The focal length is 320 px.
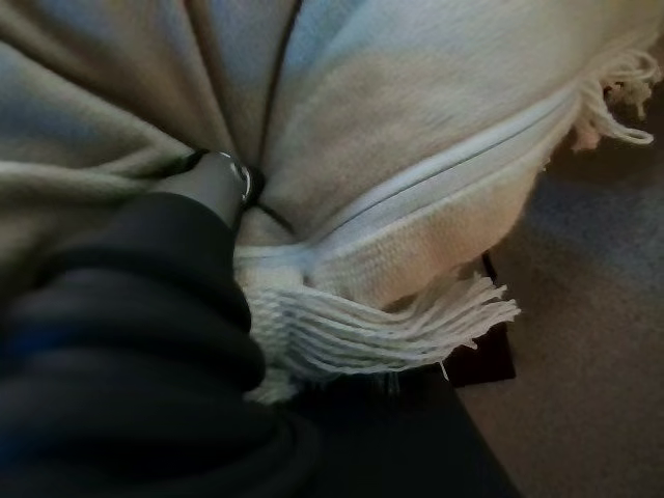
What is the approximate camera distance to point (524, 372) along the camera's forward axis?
0.364 metres
